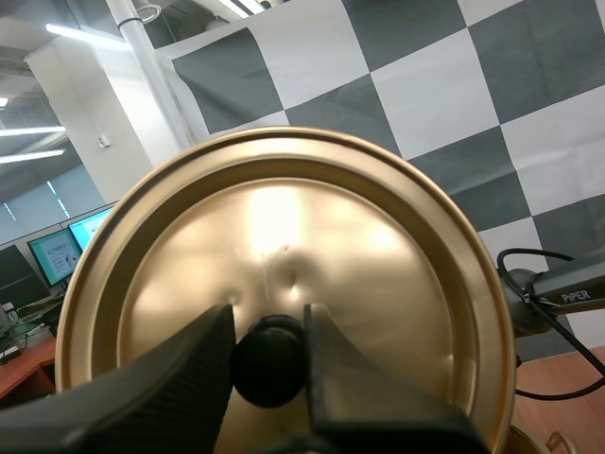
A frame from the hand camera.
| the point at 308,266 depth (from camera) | 151 mm. |
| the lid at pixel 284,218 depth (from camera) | 155 mm. |
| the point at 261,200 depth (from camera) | 157 mm. |
